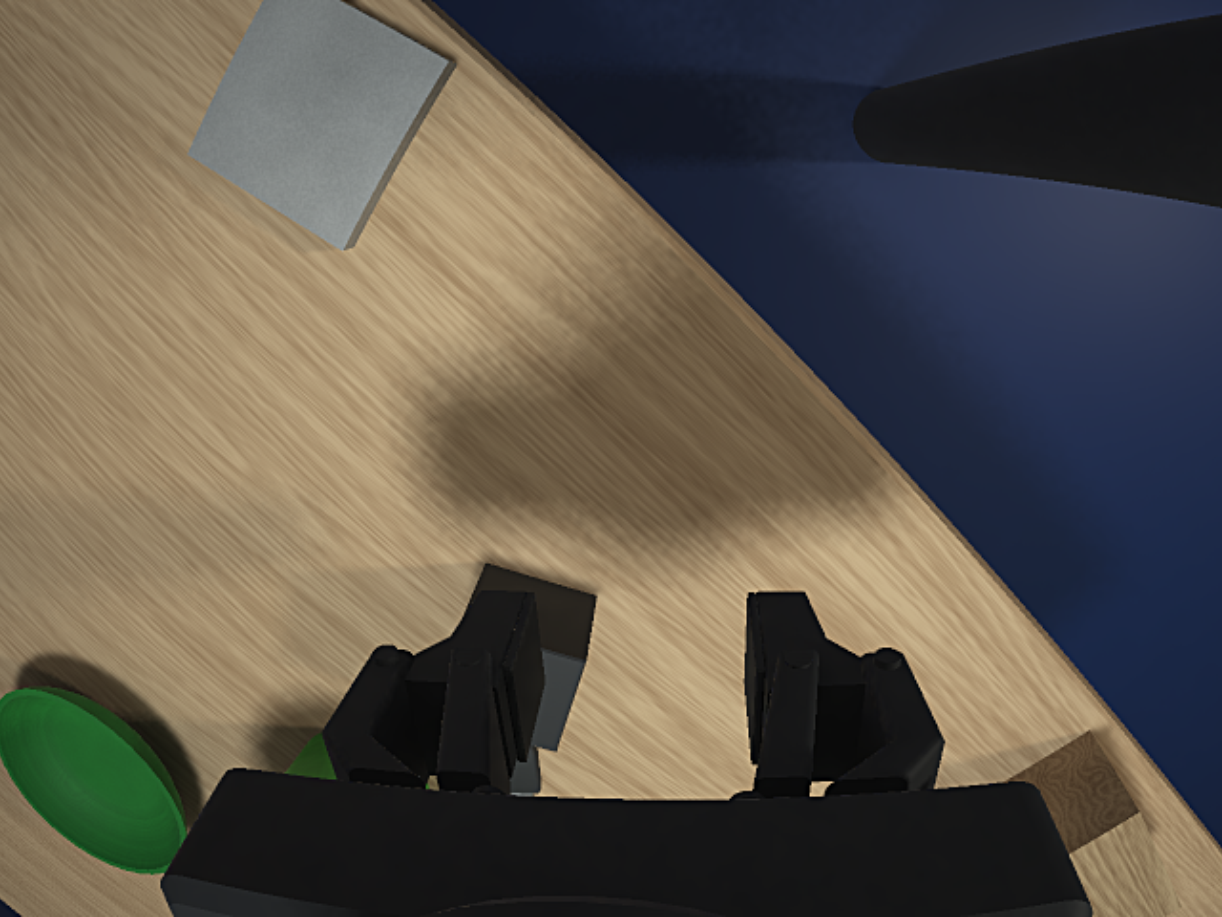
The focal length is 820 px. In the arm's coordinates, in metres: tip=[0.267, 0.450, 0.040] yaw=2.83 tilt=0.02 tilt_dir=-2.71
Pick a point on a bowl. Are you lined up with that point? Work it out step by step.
Bowl: pixel (90, 778)
Where the gripper would land: (651, 499)
Error right in the picture ~ -0.245 m
Error up in the picture ~ -0.130 m
Picture right, in the arm's axes = (cos(yaw), sin(yaw)) = (cos(2.83), sin(2.83)) = (-0.952, 0.307)
Picture up, in the arm's axes = (-sin(yaw), cos(yaw)) = (-0.307, -0.952)
Move = error right * picture right + error up * picture up = -0.245 * (-0.952, 0.307) + (-0.130) * (-0.307, -0.952) = (0.273, 0.049) m
New position = tip + move = (0.267, 0.450) + (0.273, 0.049) = (0.540, 0.499) m
Length of the move = sqrt(0.273**2 + 0.049**2) = 0.277 m
Lined up (within 0.02 m)? 0.277 >= 0.02, so no
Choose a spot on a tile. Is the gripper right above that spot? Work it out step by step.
Tile: pixel (319, 111)
Where the gripper would land: (651, 499)
Error right in the picture ~ -0.080 m
Error up in the picture ~ 0.108 m
Picture right, in the arm's axes = (cos(yaw), sin(yaw)) = (cos(2.83), sin(2.83)) = (-0.952, 0.307)
Picture up, in the arm's axes = (-sin(yaw), cos(yaw)) = (-0.307, -0.952)
Move = error right * picture right + error up * picture up = -0.080 * (-0.952, 0.307) + 0.108 * (-0.307, -0.952) = (0.043, -0.127) m
New position = tip + move = (0.267, 0.450) + (0.043, -0.127) = (0.310, 0.323) m
Length of the move = sqrt(0.043**2 + (-0.127)**2) = 0.134 m
Lined up (within 0.02 m)? 0.134 >= 0.02, so no
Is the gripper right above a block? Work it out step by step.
Block: pixel (1102, 831)
Where the gripper would land: (651, 499)
Error right in the picture ~ 0.143 m
Error up in the picture ~ -0.103 m
Picture right, in the arm's axes = (cos(yaw), sin(yaw)) = (cos(2.83), sin(2.83)) = (-0.952, 0.307)
Picture up, in the arm's axes = (-sin(yaw), cos(yaw)) = (-0.307, -0.952)
Move = error right * picture right + error up * picture up = 0.143 * (-0.952, 0.307) + (-0.103) * (-0.307, -0.952) = (-0.105, 0.142) m
New position = tip + move = (0.267, 0.450) + (-0.105, 0.142) = (0.162, 0.592) m
Length of the move = sqrt((-0.105)**2 + 0.142**2) = 0.177 m
Lined up (within 0.02 m)? 0.177 >= 0.02, so no
